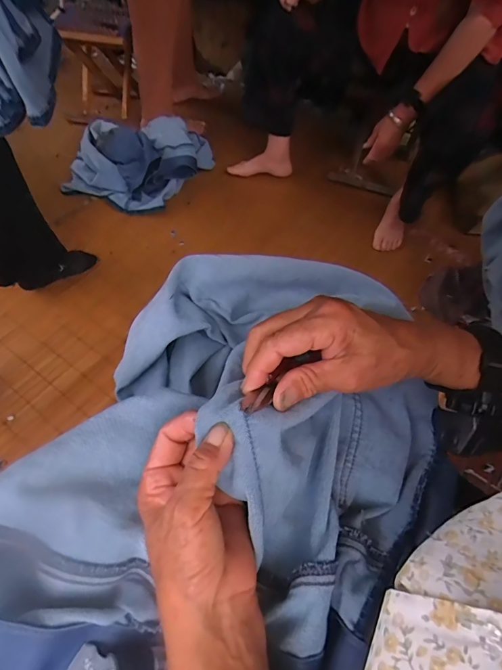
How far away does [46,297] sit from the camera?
100.4 cm

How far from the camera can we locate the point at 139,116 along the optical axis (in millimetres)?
1319

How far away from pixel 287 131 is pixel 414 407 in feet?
3.270

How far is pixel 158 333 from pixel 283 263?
5.37 inches

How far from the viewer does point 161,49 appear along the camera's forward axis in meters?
1.110

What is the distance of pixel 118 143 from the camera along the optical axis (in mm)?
1095

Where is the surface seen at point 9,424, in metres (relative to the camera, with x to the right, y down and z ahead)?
(-0.513, 0.190, 0.821)

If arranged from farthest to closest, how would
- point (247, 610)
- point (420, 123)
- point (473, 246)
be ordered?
1. point (473, 246)
2. point (420, 123)
3. point (247, 610)

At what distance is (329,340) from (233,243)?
103.5cm

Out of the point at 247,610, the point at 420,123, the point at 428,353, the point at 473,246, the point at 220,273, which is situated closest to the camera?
the point at 247,610

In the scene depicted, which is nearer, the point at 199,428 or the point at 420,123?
the point at 199,428

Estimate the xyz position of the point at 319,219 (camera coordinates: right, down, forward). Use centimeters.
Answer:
(21.0, -35.3, 118.4)

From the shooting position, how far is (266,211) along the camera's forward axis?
3.934 feet

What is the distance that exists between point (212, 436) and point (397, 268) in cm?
107.1

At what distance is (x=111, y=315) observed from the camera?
1.014 metres

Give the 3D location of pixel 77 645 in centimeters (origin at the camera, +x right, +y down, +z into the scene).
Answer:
(-10.2, 18.2, 22.7)

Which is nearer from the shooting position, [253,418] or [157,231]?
[253,418]

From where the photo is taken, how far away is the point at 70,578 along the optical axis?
231 mm

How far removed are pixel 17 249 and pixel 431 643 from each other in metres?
1.022

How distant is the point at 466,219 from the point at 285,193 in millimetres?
515

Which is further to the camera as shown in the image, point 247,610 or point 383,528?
point 383,528

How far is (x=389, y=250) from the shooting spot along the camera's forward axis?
3.638 ft

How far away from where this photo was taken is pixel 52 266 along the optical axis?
99.3cm
